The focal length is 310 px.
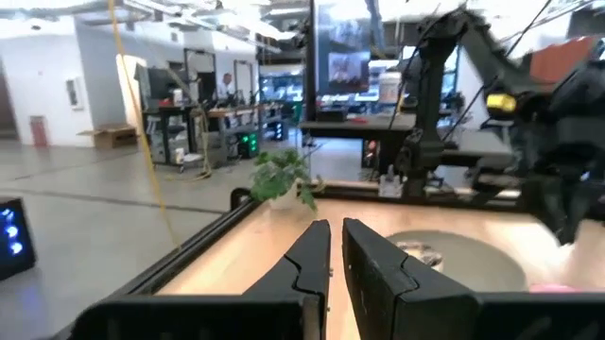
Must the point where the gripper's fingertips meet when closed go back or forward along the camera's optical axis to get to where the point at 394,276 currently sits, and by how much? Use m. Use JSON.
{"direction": "back", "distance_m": 0.045}

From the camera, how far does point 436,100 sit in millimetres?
662

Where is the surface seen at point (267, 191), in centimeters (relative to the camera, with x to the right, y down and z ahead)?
(-7.7, 3.8, 63.6)

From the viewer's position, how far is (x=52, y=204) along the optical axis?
9.122 feet

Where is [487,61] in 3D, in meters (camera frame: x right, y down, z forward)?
(0.298, -0.181, 0.495)

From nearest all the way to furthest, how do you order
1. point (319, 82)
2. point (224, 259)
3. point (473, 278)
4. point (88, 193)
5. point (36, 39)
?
1. point (473, 278)
2. point (224, 259)
3. point (319, 82)
4. point (88, 193)
5. point (36, 39)

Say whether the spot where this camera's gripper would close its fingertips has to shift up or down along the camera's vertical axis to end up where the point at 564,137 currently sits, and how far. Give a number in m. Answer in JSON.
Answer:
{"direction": "up", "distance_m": 0.061}

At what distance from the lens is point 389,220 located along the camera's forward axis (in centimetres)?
62.8

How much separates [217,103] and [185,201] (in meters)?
1.846

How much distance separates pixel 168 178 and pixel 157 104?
904 millimetres

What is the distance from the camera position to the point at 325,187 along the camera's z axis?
0.781 metres

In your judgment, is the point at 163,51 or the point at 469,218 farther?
the point at 163,51

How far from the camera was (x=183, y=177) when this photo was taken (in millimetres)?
3649

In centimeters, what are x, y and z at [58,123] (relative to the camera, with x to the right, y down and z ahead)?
(-396.5, -79.6, 486.1)

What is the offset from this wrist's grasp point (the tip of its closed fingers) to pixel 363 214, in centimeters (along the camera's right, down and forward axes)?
(11.5, 7.1, 54.7)

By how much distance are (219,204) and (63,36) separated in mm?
4055

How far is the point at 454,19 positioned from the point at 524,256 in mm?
433

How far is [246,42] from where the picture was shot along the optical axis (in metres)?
4.885

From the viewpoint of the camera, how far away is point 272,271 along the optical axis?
0.220 feet

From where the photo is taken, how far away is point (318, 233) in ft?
0.297

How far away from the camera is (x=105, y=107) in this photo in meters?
4.925

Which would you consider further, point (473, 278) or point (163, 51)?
point (163, 51)

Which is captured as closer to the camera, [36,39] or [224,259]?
[224,259]

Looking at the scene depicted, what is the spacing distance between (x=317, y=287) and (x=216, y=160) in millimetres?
4108

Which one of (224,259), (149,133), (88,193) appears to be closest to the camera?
(224,259)

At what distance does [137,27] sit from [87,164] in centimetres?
216.0

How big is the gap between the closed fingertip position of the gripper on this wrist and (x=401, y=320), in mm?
54
